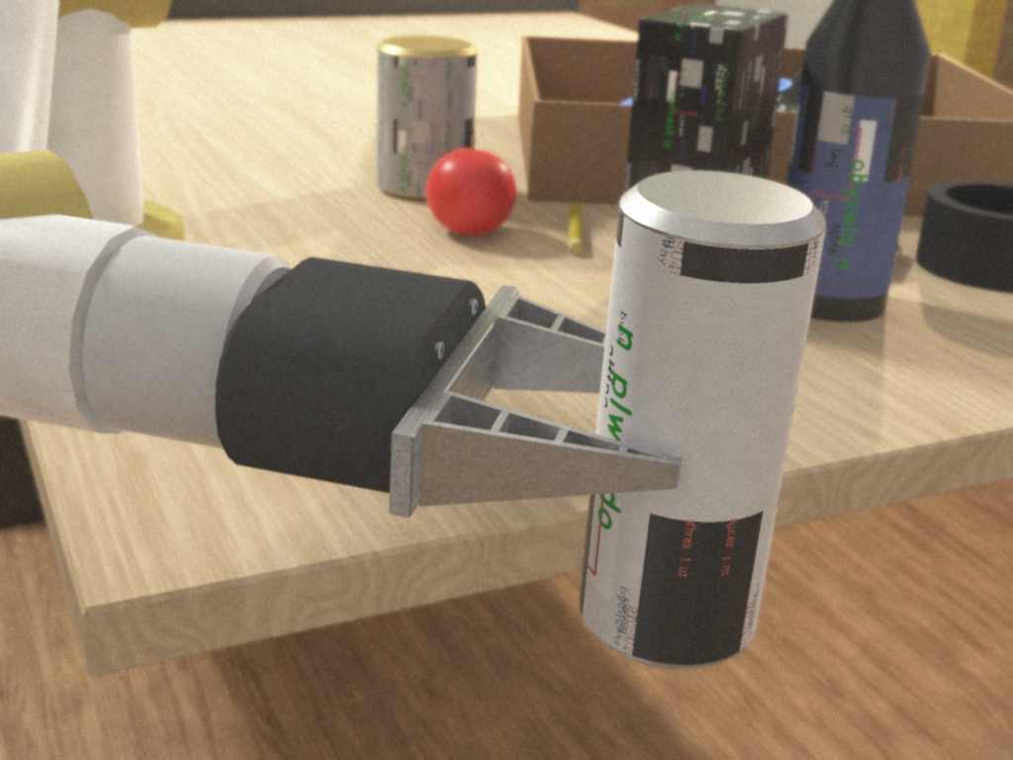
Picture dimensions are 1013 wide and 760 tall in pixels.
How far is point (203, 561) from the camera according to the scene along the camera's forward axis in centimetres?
49.7

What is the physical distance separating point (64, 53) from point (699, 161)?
35.6 centimetres

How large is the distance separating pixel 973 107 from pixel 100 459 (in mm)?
865

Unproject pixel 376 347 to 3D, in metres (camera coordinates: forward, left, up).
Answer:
(0.345, 0.035, 0.009)

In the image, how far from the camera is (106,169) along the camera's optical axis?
73.2 centimetres

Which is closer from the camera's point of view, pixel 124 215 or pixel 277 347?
pixel 277 347

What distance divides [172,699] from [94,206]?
0.92m

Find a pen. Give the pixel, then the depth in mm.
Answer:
(576, 229), 884 mm

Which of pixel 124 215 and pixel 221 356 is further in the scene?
pixel 124 215

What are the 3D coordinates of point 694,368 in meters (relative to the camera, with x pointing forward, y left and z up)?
(0.327, -0.048, 0.003)

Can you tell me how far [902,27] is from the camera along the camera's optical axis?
0.71m

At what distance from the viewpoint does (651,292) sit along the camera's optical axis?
326mm

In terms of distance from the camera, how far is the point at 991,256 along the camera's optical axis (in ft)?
2.71

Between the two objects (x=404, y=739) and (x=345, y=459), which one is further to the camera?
(x=404, y=739)

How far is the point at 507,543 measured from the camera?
0.53 metres

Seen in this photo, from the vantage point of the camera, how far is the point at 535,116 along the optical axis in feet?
3.12

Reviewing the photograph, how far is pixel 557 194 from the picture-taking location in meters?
0.97

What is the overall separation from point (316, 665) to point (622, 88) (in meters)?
0.79
